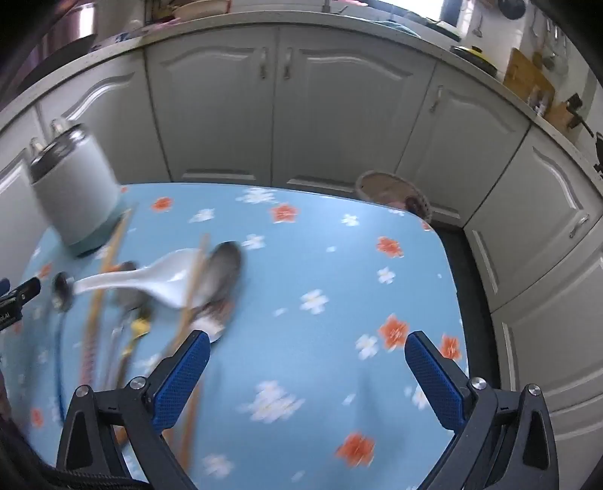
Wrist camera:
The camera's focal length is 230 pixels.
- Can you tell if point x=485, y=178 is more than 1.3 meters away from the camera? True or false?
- false
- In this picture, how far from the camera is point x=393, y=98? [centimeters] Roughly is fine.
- 50 centimeters
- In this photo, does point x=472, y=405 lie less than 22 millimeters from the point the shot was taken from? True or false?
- false
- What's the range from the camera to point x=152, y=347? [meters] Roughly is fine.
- 0.15 meters
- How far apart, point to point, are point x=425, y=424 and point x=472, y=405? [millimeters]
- 105 millimeters
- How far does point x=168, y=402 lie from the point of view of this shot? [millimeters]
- 65 millimeters
